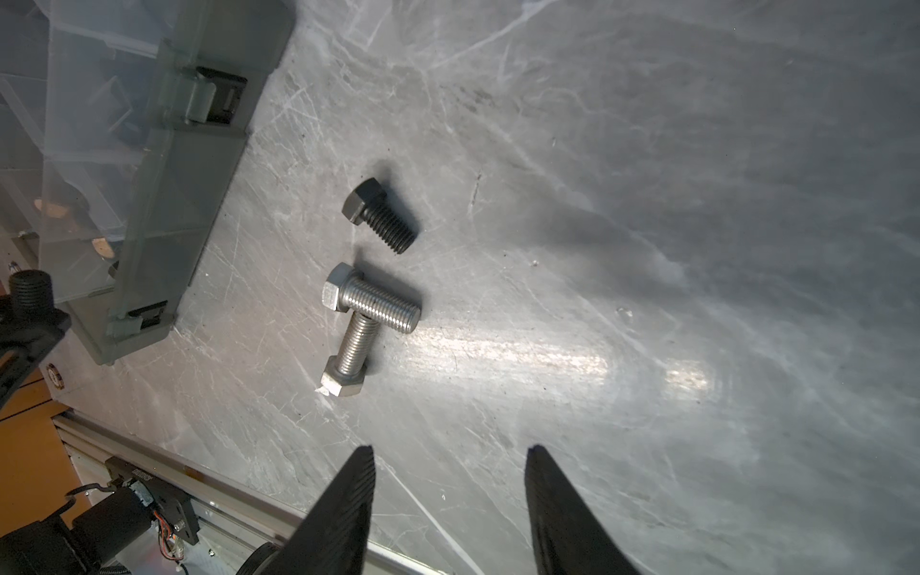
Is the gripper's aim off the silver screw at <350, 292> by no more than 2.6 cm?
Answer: No
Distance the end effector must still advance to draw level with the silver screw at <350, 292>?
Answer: 0.087 m forward.
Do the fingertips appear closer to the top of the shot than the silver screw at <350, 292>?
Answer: No.
